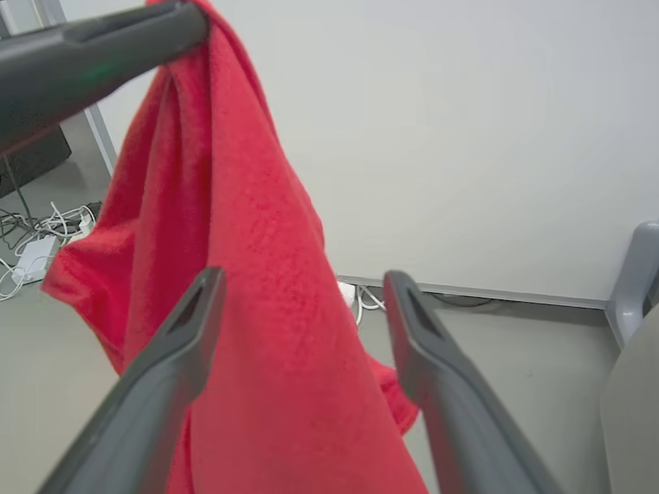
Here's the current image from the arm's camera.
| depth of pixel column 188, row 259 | 4.9 inches |
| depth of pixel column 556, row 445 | 23.0 inches |
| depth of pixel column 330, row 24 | 22.8 inches |
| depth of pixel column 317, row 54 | 23.8 inches |
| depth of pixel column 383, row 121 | 25.0 inches |
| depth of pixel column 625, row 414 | 16.7 inches |
